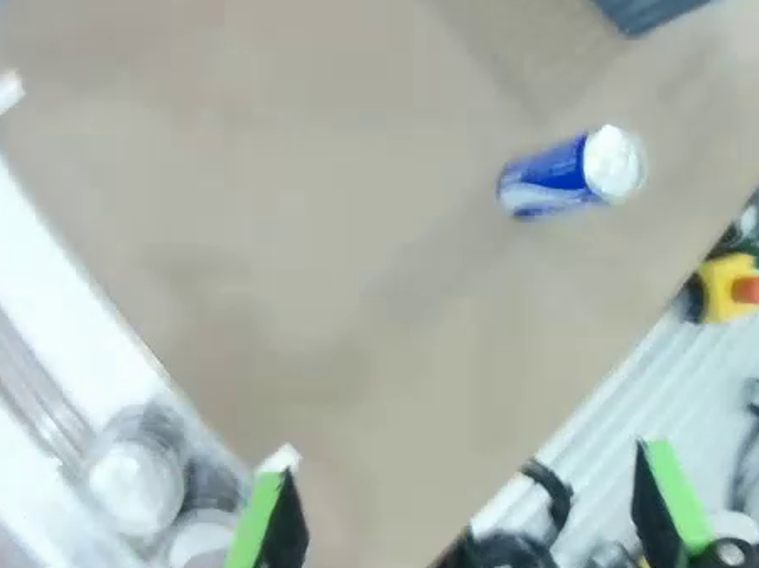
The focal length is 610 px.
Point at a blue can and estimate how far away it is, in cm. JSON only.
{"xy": [572, 174], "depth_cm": 39.9}
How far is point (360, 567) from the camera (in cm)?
45.7
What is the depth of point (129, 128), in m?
0.396
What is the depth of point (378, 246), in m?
0.464
